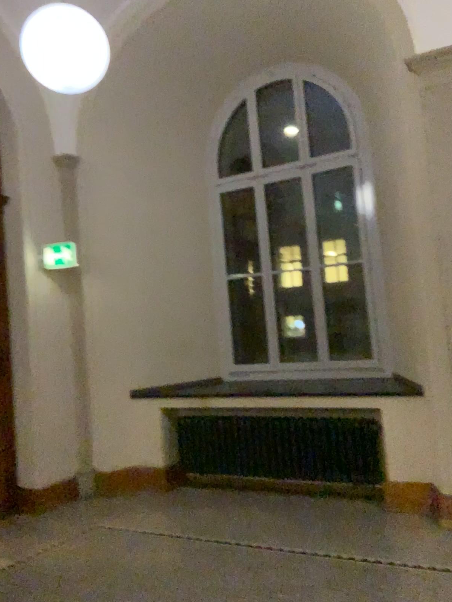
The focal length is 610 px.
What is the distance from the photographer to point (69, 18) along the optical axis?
11.1 ft

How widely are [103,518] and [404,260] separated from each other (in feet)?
10.0

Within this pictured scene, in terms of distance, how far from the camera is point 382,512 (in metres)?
4.53

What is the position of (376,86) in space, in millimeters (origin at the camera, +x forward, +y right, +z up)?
(4507, 1126, 1604)

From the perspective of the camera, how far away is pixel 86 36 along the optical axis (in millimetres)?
3428

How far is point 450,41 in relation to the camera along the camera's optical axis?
13.5 feet

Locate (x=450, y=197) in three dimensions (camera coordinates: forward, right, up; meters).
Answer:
(4.07, 1.50, 0.69)

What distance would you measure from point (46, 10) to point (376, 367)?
11.6 ft

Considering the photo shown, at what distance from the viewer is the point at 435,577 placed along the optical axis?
11.3ft

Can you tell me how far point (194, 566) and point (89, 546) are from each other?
0.88m

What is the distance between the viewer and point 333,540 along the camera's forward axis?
4039 mm

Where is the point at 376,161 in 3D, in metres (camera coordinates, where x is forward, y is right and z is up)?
(4.71, 1.17, 1.09)

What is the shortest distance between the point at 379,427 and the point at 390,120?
2.37 m

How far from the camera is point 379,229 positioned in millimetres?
4912

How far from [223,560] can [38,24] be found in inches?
132

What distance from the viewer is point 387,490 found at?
4789mm

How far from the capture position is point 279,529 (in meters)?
4.29

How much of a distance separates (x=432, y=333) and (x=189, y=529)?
7.25ft
